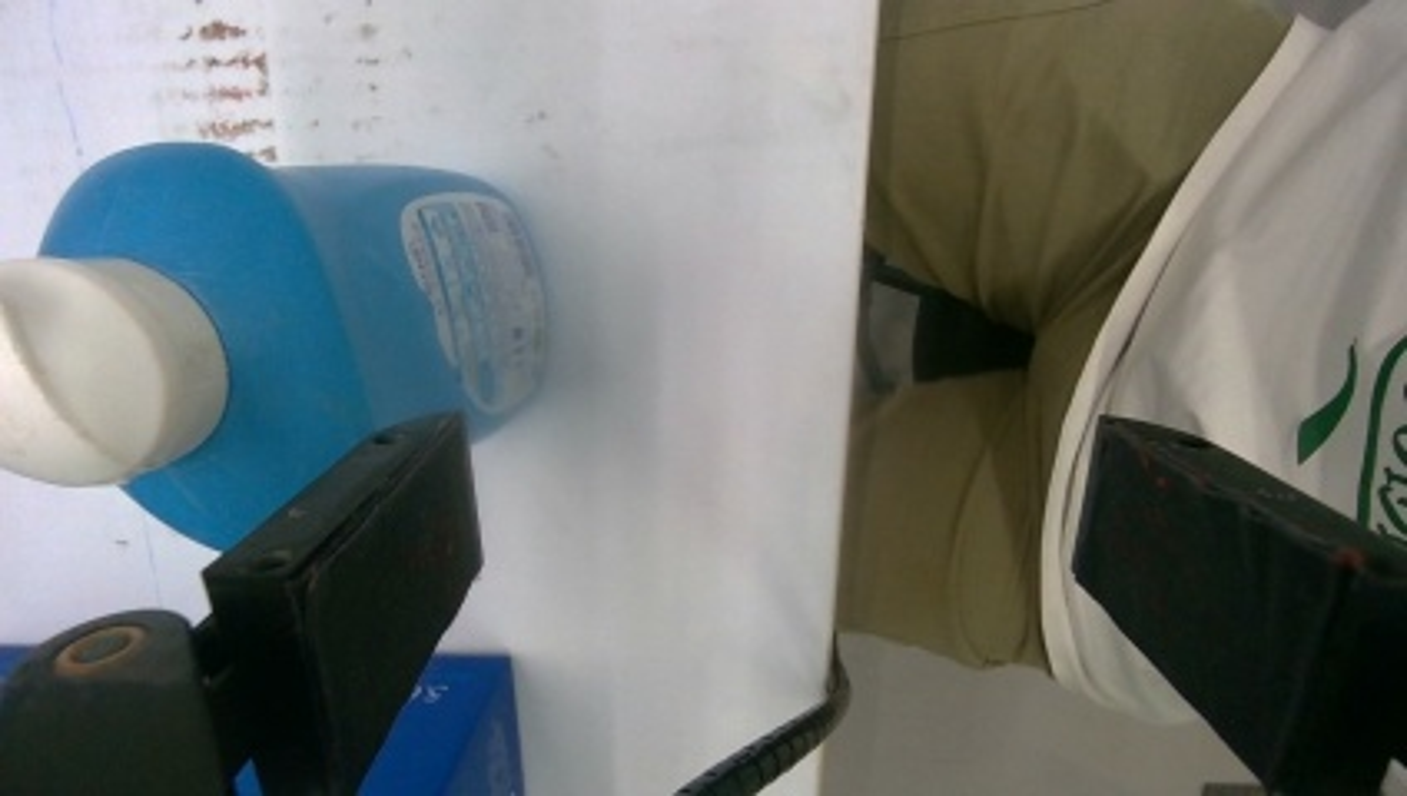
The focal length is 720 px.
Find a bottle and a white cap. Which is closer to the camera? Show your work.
Bottle: at (313, 316), depth ≈ 12.3 cm
White cap: at (104, 373), depth ≈ 9.4 cm
Comparison: 9.4 < 12.3
Closer: white cap
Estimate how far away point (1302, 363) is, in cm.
28.7
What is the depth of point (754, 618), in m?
0.312
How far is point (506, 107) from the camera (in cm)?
26.6
